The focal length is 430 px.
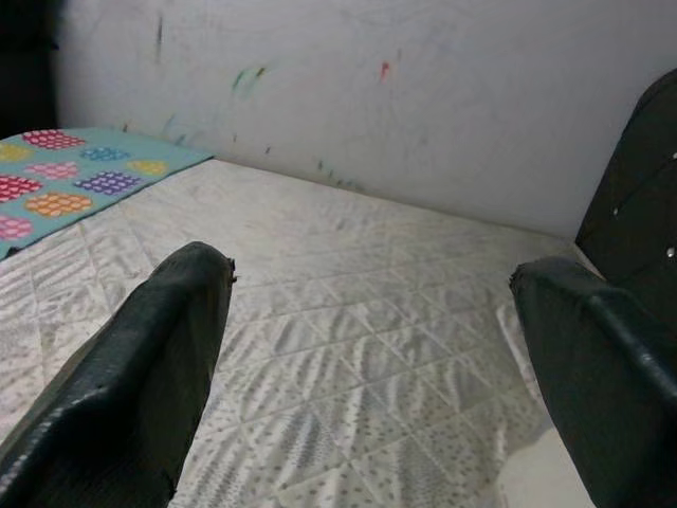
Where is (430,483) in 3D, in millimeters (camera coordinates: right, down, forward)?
(107, 277, 510)

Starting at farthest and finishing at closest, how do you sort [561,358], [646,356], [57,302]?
[57,302]
[561,358]
[646,356]

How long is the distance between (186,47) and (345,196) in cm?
67.8

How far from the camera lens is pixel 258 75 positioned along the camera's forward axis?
1.337m

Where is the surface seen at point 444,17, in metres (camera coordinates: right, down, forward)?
(0.290, -0.633, 1.187)

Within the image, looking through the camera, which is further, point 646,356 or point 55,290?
point 55,290

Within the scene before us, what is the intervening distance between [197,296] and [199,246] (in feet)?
0.059

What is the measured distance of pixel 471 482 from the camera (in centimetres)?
52.1

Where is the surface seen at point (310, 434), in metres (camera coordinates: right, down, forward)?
(-0.036, 0.231, 0.538)

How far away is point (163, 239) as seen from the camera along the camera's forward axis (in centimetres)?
90.8

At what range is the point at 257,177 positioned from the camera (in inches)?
53.32

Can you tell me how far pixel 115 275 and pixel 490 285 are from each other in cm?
77.1

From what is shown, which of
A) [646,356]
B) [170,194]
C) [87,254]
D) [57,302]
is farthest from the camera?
[170,194]

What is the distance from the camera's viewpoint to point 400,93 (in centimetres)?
127.9

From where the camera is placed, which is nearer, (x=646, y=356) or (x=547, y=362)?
(x=646, y=356)

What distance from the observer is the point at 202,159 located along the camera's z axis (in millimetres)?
1385

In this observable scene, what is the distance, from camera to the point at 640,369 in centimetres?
6.2

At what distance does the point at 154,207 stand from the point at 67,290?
36.7cm

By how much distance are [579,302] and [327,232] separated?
1.012 meters

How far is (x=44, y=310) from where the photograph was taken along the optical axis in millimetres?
657

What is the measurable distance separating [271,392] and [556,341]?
550 mm

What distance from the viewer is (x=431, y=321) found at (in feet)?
2.671

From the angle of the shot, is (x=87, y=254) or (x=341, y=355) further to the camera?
(x=87, y=254)
